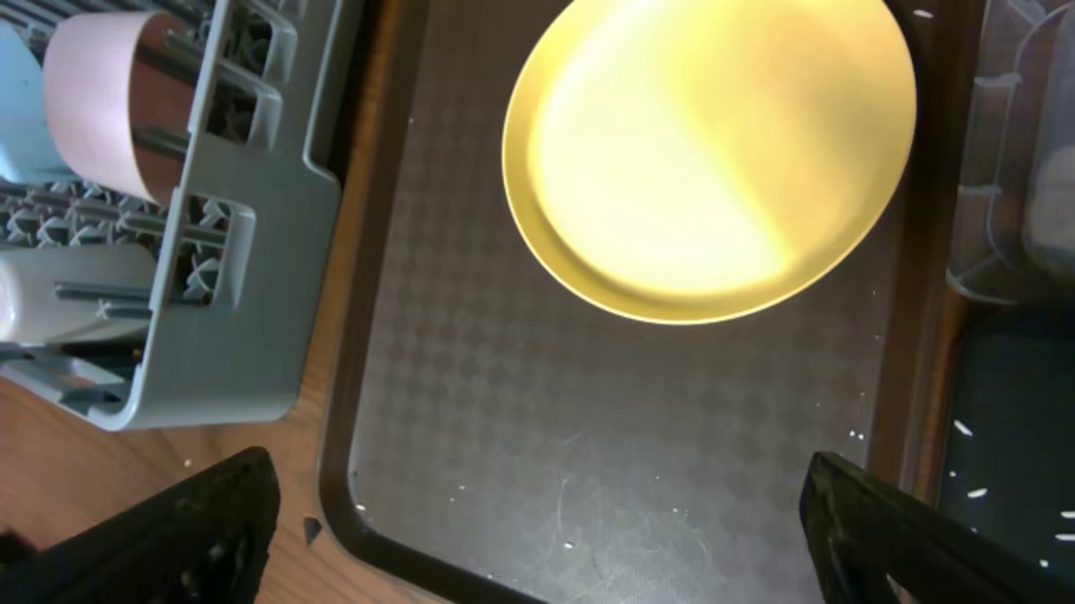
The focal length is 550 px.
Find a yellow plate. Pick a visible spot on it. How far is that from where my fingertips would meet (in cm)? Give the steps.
Where the fingertips would meet: pixel (531, 499), depth: about 9.5 cm
Yellow plate: pixel (711, 124), depth: about 26.7 cm
Ahead = object depth - fingertip depth = 26.7 - 9.5 = 17.2 cm
Right of the fingertips: about 8.8 cm
Down from the fingertips: about -12.1 cm
Total distance = sqrt(ahead^2 + right^2 + down^2) = sqrt(17.2^2 + 8.8^2 + (-12.1)^2) = 22.8 cm
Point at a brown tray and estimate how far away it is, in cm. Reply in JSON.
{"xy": [568, 445], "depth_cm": 28.4}
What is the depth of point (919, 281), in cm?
22.6
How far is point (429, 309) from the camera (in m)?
0.33
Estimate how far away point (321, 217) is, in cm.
35.7
